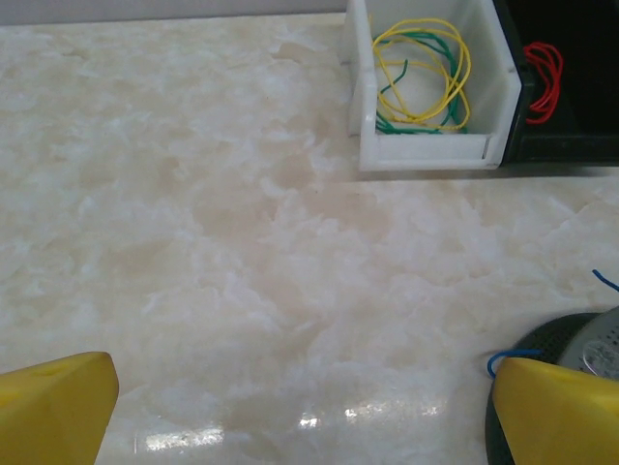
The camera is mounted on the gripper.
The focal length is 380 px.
Q: Identify whether the white bin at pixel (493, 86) is left or right of the gripper in the image.
A: right
Q: Need the vertical delta between the gripper's pointing axis and the white bin in end-effector coordinates. Report lengths in cm. Leave out the unit. Positive means up.
A: +4.6
Q: Please report the distance between the lens and the white bin. Report lengths in cm. Leave out the unit.
A: 30.9
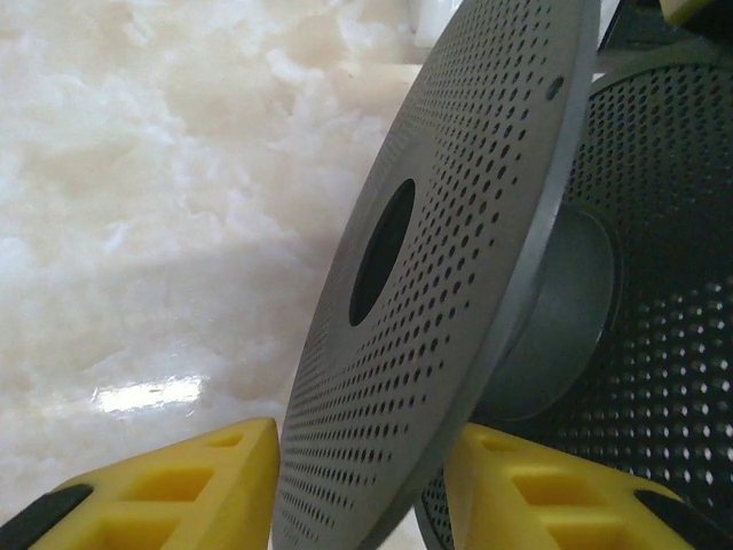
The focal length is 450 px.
Q: Identify whether the perforated flange at pixel (647, 413) is left or right of the gripper in the image.
A: right
Q: Please report the distance between the lens and the perforated flange at pixel (647, 413). Report lengths in cm. Leave out the unit.
A: 11.7
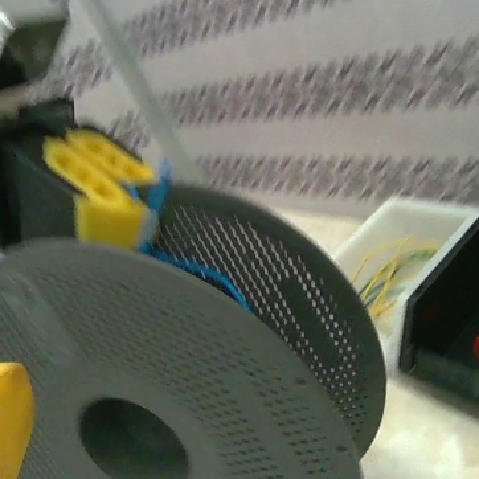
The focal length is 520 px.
Q: Identify whether the perforated flange at pixel (295, 289) is left or right of the gripper in the image.
A: right
Q: Please report the distance between the lens and the perforated flange at pixel (295, 289). Report lengths in cm. Leave out the unit.
A: 23.9
